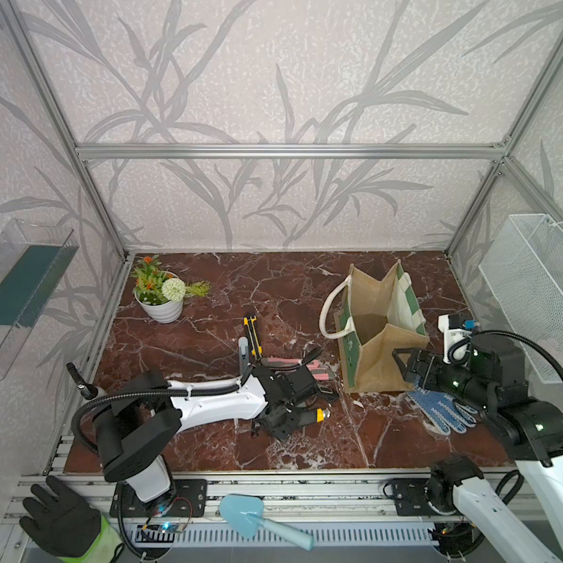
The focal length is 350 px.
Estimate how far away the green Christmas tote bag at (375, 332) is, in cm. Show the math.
True size ~ 30.1 cm
Endpoints: (371, 274), (379, 391)
Apparent size = sqrt((379 - 371)**2 + (391 - 274)**2) = 117 px
Depth = focal length * true size / apparent size = 350 * 30.1 / 117 = 90.0 cm
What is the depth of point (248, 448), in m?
0.822
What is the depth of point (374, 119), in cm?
91.8
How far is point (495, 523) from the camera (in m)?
0.559
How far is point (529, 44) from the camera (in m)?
0.785
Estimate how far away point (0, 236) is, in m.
0.721
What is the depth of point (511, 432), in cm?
45.9
